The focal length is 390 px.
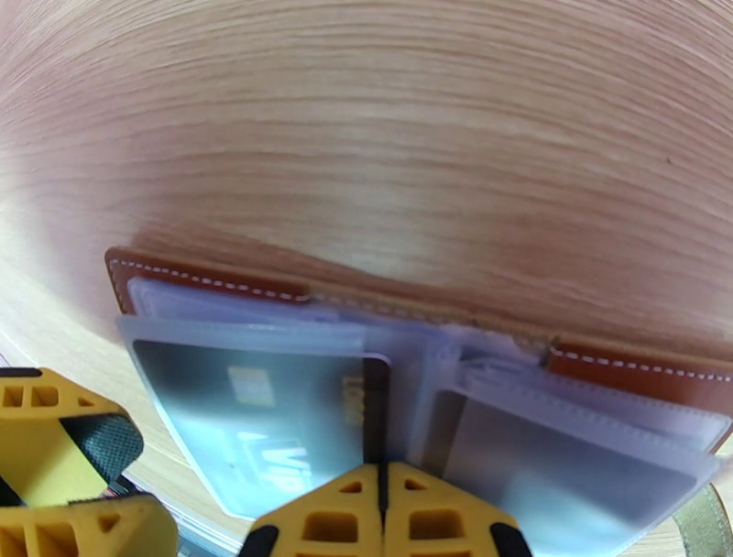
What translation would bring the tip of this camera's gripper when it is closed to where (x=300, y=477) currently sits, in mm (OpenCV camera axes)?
(-23, 3, 4)

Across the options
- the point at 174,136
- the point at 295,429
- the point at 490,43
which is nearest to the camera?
the point at 490,43

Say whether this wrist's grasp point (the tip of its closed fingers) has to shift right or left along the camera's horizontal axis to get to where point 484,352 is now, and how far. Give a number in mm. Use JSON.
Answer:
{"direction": "right", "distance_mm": 17}

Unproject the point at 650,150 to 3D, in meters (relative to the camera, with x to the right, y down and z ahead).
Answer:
(0.039, -0.019, 0.041)

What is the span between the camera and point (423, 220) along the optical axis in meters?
0.058

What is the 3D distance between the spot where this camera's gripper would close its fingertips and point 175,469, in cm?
14.5

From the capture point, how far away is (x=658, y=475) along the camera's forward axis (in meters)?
0.070

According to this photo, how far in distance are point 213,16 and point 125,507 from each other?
0.094 m

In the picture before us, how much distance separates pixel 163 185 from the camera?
68 mm

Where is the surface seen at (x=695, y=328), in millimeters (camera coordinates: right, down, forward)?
(59, 8, 52)

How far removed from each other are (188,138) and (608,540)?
16.4 centimetres

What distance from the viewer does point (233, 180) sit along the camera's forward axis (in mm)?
63

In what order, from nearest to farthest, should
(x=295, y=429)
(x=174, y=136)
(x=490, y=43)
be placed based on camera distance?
1. (x=490, y=43)
2. (x=174, y=136)
3. (x=295, y=429)

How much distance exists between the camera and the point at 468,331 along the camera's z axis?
2.59 inches

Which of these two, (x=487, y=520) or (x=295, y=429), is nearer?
(x=487, y=520)

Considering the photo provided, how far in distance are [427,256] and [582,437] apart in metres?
0.052

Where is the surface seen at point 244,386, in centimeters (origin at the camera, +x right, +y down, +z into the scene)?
(-2.9, 2.1, 7.8)

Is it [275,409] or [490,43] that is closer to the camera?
[490,43]

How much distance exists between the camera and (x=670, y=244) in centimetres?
4.7

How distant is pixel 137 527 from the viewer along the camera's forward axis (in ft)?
0.171

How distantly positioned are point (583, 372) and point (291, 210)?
0.060 meters

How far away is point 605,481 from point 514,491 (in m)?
0.024

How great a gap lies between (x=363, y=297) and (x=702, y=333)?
0.218 feet

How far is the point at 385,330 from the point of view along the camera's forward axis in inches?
2.71

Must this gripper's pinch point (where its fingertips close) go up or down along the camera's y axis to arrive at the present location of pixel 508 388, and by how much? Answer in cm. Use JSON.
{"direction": "up", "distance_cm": 3.0}

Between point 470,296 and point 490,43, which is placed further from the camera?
point 470,296

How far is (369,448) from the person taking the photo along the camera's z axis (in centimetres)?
8.4
